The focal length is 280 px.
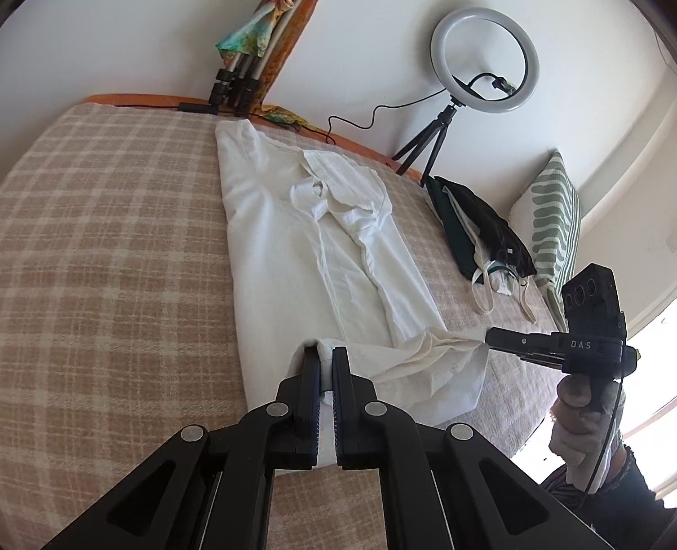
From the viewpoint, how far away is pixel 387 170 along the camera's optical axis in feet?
1.718

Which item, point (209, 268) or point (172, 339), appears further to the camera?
point (209, 268)

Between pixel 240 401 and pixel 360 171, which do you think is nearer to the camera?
pixel 240 401

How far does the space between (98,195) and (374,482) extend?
32.9 centimetres

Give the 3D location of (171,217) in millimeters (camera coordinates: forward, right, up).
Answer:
(203, -143, 51)

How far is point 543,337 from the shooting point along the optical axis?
18.8 cm

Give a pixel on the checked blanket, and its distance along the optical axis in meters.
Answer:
(106, 254), 0.151 meters

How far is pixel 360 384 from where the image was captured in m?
0.098

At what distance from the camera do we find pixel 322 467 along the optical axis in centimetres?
14.7

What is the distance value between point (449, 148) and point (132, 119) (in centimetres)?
69.7

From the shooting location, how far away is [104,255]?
0.490ft

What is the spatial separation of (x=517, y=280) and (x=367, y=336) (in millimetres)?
466

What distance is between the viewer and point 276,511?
11.5 centimetres

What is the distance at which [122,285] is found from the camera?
0.148 meters

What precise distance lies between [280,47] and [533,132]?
30.25 inches

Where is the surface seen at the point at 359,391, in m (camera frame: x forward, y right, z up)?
(0.094, 0.008, -0.042)

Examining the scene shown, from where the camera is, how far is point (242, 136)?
297 millimetres

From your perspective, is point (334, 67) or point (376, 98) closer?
point (334, 67)
